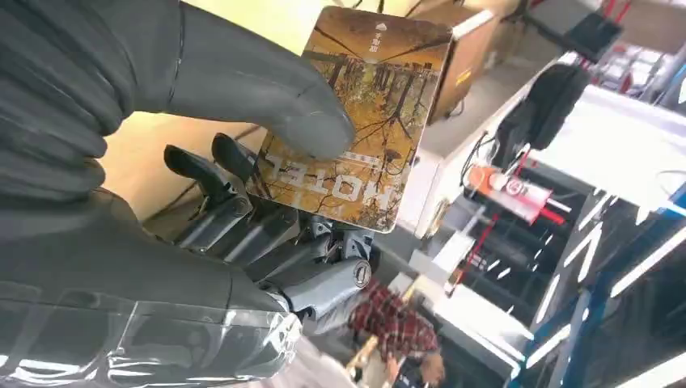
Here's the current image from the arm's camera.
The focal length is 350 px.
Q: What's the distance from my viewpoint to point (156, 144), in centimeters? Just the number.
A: 43.8
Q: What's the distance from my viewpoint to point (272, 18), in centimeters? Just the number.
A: 48.0
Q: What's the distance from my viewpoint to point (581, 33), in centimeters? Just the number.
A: 123.8
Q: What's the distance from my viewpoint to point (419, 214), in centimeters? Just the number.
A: 72.7
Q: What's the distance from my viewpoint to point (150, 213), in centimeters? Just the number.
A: 48.2
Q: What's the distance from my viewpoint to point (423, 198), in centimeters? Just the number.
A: 70.0
